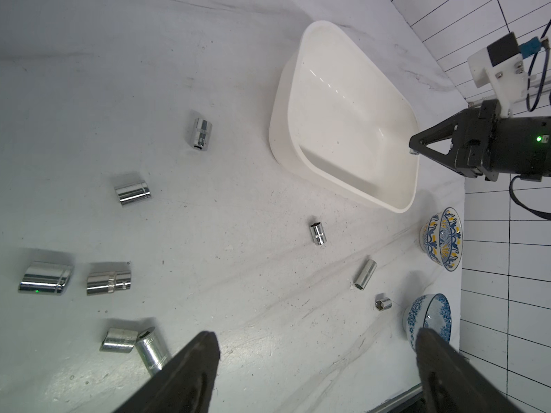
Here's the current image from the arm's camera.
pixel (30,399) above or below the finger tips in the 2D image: below
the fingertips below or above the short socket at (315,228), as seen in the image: below
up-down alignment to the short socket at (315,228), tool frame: 8.2 cm down
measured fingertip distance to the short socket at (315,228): 22.5 cm
